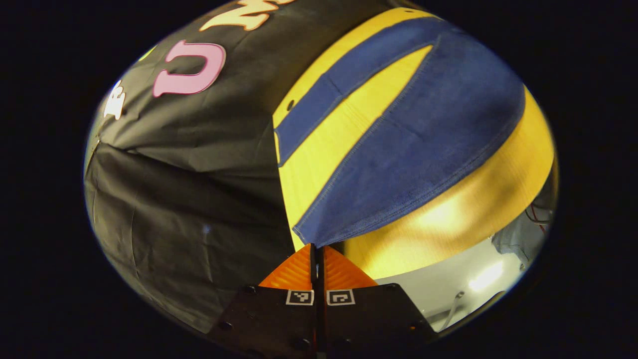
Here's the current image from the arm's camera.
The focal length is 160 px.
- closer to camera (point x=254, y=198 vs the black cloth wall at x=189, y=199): the black cloth wall at x=189, y=199
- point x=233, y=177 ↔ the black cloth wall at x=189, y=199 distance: 0.300 m
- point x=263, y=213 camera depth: 0.811 m
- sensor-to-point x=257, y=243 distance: 0.657 m
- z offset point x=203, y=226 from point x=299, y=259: 0.454 m
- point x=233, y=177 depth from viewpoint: 0.819 m
